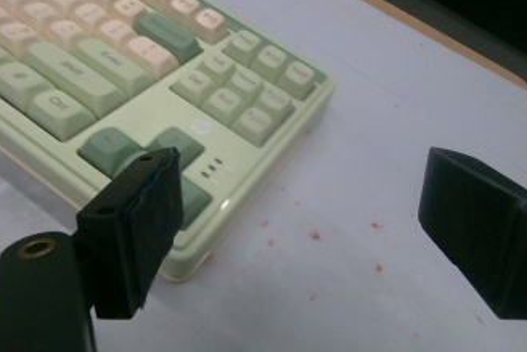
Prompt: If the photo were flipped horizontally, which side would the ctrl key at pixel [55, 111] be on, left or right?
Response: Right

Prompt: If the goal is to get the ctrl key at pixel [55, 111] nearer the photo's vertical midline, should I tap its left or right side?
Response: Left

